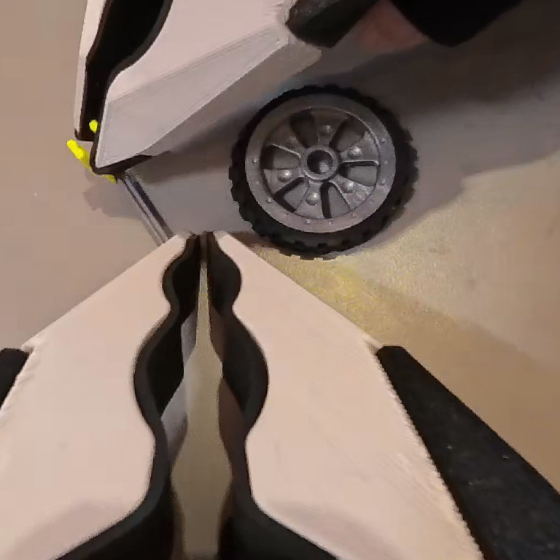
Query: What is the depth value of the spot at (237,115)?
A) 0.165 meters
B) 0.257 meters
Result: A
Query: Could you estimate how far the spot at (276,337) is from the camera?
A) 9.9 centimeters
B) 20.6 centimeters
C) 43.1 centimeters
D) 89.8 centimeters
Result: A
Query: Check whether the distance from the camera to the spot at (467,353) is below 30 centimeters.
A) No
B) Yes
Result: B
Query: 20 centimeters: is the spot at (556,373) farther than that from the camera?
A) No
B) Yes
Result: A
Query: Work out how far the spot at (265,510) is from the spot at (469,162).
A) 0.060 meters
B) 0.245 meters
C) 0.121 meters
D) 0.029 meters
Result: C
